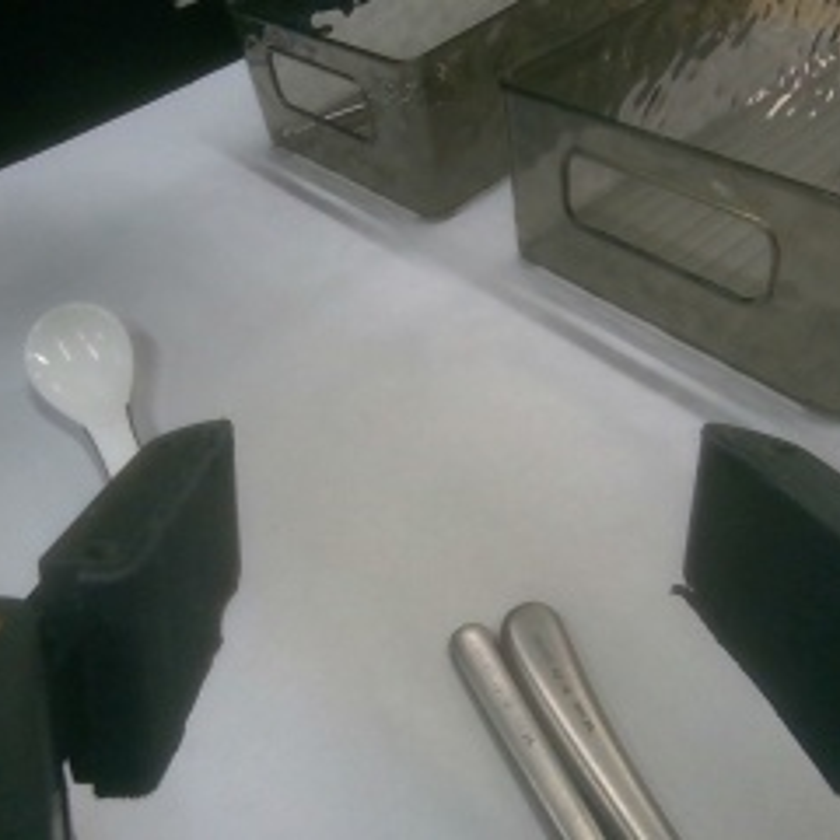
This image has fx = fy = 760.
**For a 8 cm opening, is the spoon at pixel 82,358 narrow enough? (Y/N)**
Y.

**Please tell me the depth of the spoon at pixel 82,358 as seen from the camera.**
31.1 cm.

